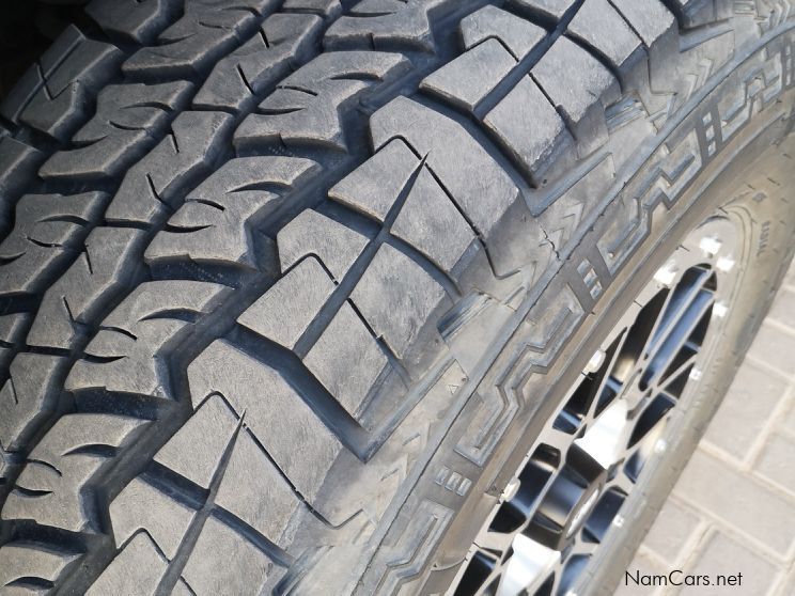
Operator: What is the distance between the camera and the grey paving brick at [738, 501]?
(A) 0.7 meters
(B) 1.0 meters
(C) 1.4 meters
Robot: (C) 1.4 meters
